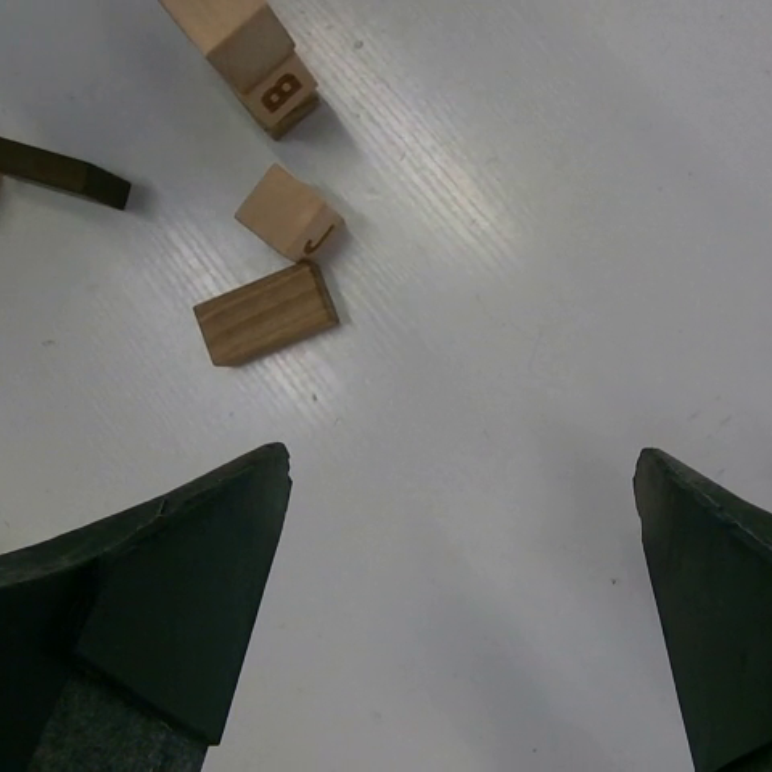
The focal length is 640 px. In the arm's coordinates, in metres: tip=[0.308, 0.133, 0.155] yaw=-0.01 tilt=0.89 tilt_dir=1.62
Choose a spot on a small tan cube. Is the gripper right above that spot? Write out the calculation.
Small tan cube: pixel (285, 213)
Spot straight below the gripper: (497, 426)
Offset right in the picture ≈ -0.089 m
Offset up in the picture ≈ 0.093 m
Picture right, in the arm's axes = (cos(yaw), sin(yaw)) = (cos(-0.01), sin(-0.01)) = (1.000, -0.010)
Picture up, in the arm's axes = (-sin(yaw), cos(yaw)) = (0.010, 1.000)
Move = offset right * picture right + offset up * picture up = -0.089 * (1.000, -0.010) + 0.093 * (0.010, 1.000) = (-0.088, 0.094) m
Goal = tip + move = (0.308, 0.133) + (-0.088, 0.094) = (0.220, 0.227) m
Distance to move = sqrt((-0.088)^2 + 0.094^2) = 0.129 m
Lined up (within 0.02 m)? 0.129 >= 0.02, so no
